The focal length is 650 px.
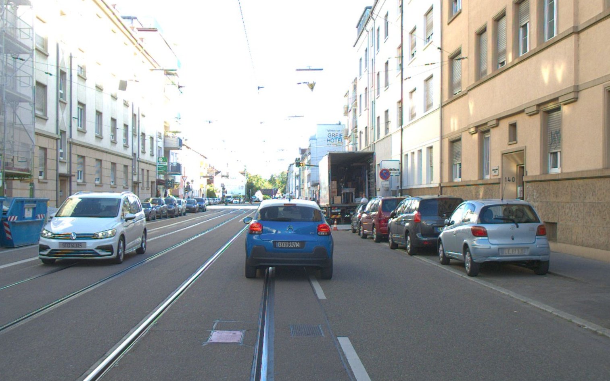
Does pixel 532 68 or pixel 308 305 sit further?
pixel 532 68

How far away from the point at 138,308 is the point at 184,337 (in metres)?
2.02

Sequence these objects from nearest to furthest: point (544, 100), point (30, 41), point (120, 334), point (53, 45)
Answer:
point (120, 334) → point (544, 100) → point (30, 41) → point (53, 45)

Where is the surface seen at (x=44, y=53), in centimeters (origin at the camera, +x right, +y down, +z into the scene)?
(-1385, -694, 3447)

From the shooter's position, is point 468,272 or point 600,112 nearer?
point 468,272

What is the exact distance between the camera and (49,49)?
116 feet

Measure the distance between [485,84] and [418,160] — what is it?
1168 centimetres

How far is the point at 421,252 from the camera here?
18667 millimetres

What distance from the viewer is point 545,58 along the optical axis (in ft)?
60.0

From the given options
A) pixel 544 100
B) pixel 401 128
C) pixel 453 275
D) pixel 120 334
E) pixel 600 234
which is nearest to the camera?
pixel 120 334

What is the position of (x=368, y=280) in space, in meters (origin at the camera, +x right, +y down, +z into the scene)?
(1.19, 1.61, 12.25)

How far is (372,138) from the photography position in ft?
171

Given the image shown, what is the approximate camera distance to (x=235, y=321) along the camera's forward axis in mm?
8001

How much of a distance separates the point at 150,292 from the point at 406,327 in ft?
14.8

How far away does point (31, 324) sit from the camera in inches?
307

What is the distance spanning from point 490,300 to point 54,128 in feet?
104

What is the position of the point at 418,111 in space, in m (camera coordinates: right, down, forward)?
(6.09, -4.01, 34.98)

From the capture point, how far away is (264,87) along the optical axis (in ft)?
82.6

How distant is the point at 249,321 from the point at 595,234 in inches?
426

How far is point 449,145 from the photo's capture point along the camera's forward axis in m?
28.8

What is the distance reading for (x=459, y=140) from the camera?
28025 mm

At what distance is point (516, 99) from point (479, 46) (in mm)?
4676

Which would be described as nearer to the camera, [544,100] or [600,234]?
[600,234]
